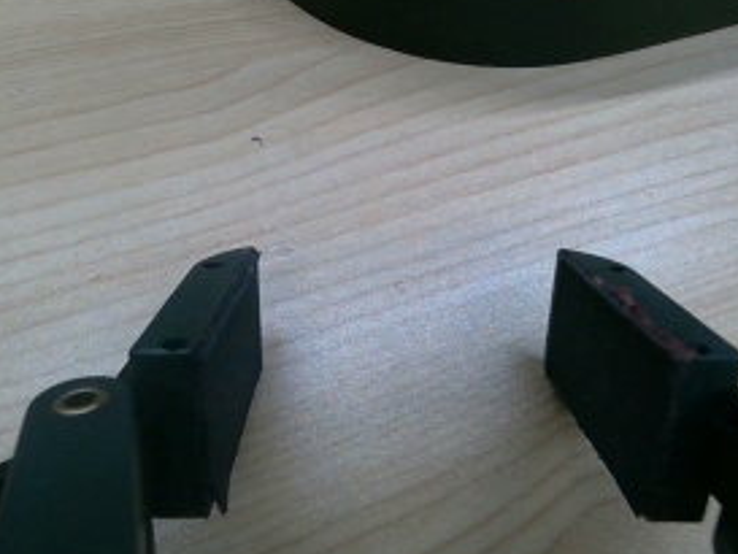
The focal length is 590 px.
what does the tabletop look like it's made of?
light wood, or a wood-look laminate
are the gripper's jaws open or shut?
open, with a gap between them
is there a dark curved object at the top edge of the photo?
yes, a dark rounded shape pokes in at the top.
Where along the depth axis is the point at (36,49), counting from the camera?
14.7 centimeters
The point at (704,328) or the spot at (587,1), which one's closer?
The point at (704,328)
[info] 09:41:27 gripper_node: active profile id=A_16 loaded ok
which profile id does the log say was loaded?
the log says profile A_16 was loaded.
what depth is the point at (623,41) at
14.6 centimeters
